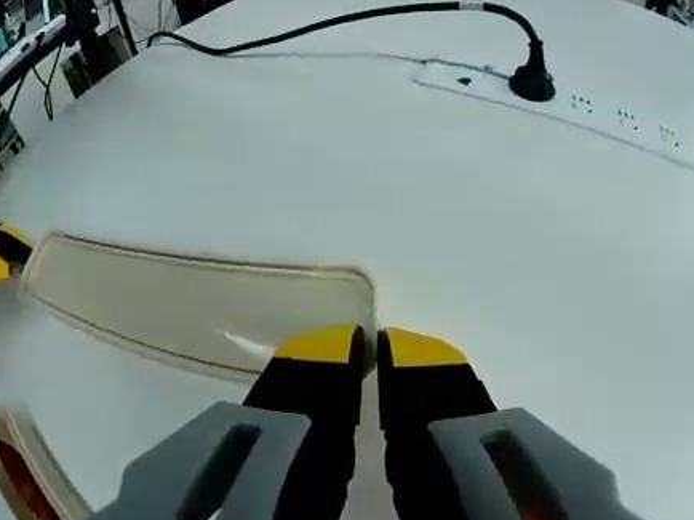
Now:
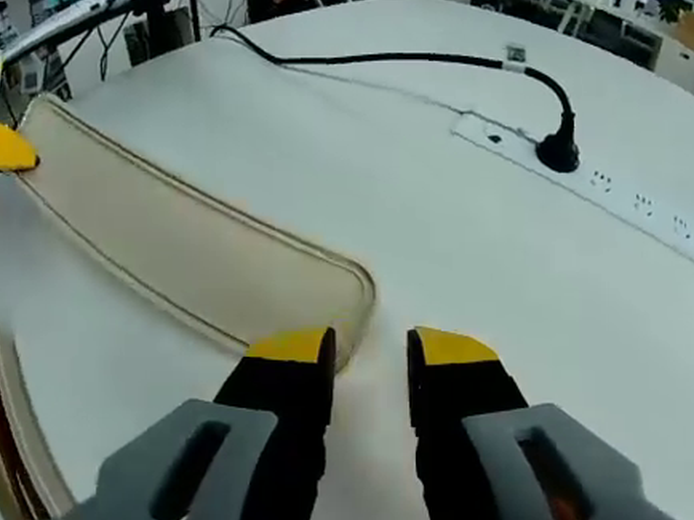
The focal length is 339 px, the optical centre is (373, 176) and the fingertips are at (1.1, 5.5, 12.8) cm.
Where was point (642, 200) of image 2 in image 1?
[625, 116]
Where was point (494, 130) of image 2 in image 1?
[462, 72]
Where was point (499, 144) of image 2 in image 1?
[470, 86]
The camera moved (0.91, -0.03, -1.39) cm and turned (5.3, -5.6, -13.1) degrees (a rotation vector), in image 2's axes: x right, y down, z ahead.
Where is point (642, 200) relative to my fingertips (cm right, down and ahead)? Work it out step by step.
Same point in image 1: (625, 116)
Lens distortion: too large to triangulate
Depth by eye ≈ 20.7 cm
Right of the camera ≈ 21.5 cm
Down from the camera ≈ 2.0 cm
From the fingertips = (right, down, depth) − fingertips = (21.5, 2.0, 20.7) − (1.1, 5.5, 12.8) = (20.4, -3.5, 7.9) cm
Would closing now pinch that exact spot? no
